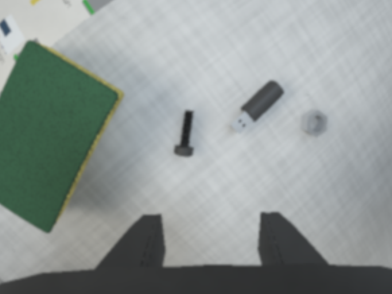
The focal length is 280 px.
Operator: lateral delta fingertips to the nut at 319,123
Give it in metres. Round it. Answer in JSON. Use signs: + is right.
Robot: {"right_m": 0.08}
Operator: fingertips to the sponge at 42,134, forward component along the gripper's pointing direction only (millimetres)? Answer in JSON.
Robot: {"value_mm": 40}
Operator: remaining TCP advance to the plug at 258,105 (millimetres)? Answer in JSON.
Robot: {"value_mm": 84}
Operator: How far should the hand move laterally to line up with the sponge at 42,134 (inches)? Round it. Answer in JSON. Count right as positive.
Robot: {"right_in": -3}
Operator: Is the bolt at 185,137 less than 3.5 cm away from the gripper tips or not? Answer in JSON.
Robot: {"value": false}
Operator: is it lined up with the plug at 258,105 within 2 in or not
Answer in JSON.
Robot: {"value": true}
